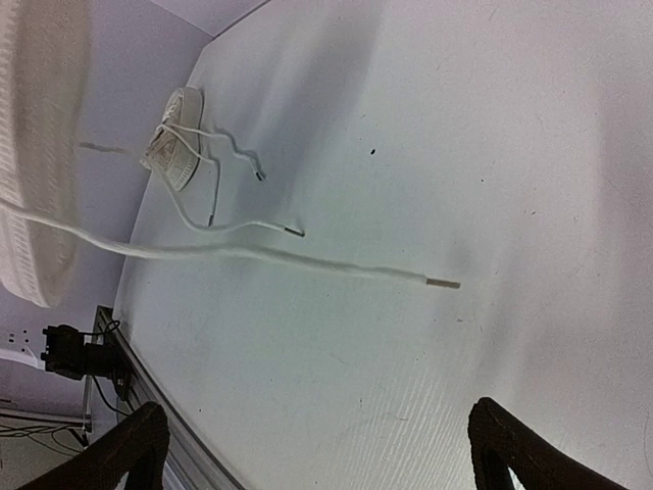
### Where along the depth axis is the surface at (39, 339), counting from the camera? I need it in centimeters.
I'd say 46.3 cm.

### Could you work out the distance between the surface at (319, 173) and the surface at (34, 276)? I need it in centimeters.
Just about 26.2 cm.

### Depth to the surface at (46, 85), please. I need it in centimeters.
That's 16.5 cm.

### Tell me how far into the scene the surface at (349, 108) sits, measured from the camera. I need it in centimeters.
I'd estimate 31.9 cm.

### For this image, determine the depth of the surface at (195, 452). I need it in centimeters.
Close to 34.4 cm.

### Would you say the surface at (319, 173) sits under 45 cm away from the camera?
yep

